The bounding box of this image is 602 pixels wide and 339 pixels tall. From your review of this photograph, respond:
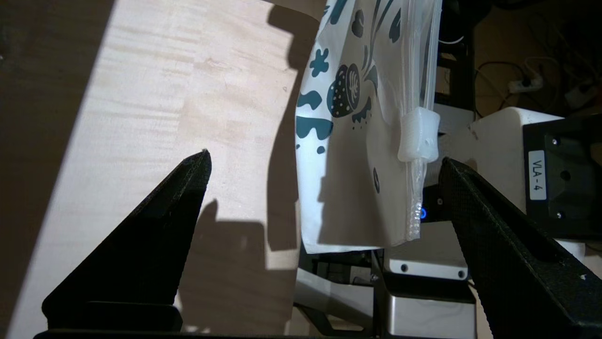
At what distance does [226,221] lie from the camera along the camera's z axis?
0.869 ft

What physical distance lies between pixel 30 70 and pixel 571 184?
437 mm

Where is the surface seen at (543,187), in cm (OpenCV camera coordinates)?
(18.7, 1.0, 23.5)

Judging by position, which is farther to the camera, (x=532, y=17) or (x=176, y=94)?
(x=532, y=17)

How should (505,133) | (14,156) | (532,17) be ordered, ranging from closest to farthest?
(14,156) → (505,133) → (532,17)

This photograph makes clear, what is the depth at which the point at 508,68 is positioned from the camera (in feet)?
4.50

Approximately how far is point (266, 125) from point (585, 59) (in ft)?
6.31

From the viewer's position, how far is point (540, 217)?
0.763 feet

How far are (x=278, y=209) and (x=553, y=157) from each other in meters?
0.23

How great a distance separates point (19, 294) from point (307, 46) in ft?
1.04

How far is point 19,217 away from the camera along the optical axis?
0.23m

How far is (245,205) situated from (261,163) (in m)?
0.04

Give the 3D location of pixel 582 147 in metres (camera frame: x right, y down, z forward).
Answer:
(0.224, -0.021, 0.243)

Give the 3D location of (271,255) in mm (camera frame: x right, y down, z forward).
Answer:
(-27, 72, 270)

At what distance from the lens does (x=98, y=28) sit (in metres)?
0.27

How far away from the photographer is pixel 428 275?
17.69 inches

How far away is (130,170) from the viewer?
0.25 meters

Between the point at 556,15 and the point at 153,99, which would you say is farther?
the point at 556,15

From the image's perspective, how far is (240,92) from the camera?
0.953ft

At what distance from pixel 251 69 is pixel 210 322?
0.23 m

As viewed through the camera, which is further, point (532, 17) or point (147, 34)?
point (532, 17)

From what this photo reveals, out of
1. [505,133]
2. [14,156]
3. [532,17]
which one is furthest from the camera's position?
[532,17]

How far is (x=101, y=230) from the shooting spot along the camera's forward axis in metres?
0.24
